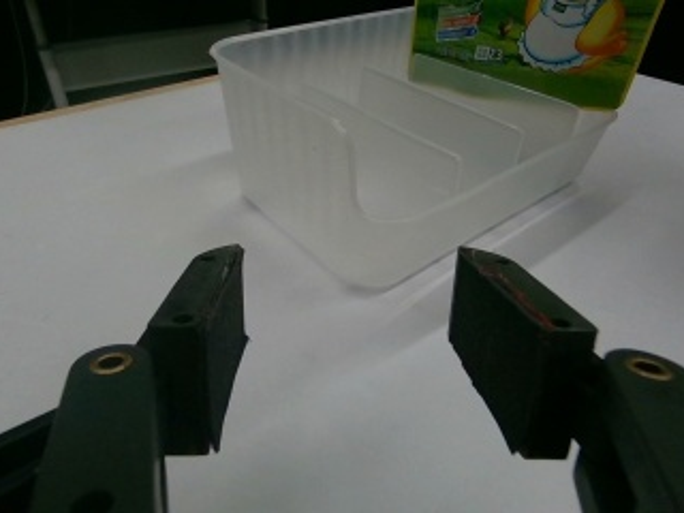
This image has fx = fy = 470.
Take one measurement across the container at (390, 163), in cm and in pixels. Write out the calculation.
True size ≈ 20.5 cm
Edges: (241, 175), (576, 108)
Apparent size = √((576 - 241)² + (175 - 108)²) = 342 px
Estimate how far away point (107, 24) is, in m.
1.510
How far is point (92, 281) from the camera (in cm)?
24.1
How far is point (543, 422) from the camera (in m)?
0.073
